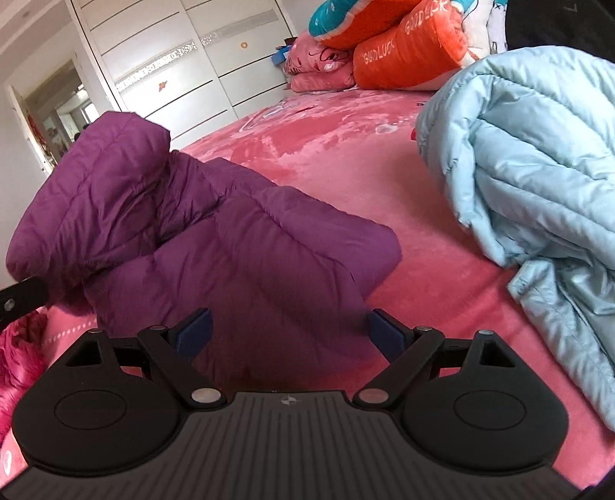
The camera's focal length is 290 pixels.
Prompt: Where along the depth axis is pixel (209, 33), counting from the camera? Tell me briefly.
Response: In this image, the depth of pixel (209, 33) is roughly 182.5 centimetres.

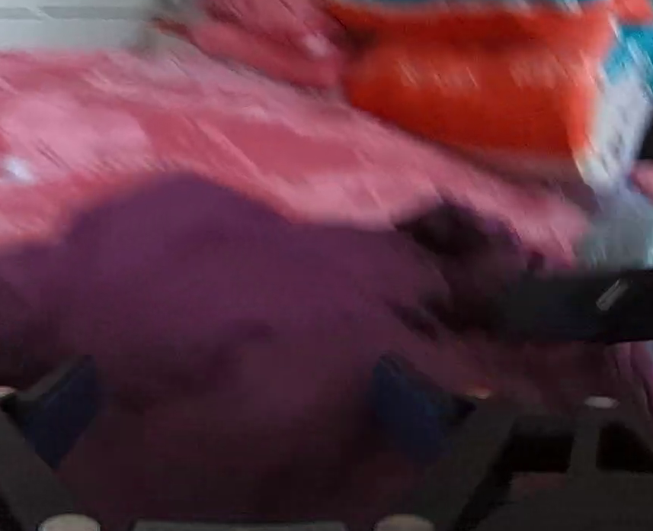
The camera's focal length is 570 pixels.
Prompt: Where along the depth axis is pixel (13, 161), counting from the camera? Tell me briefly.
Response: In this image, the depth of pixel (13, 161) is roughly 56.8 centimetres.

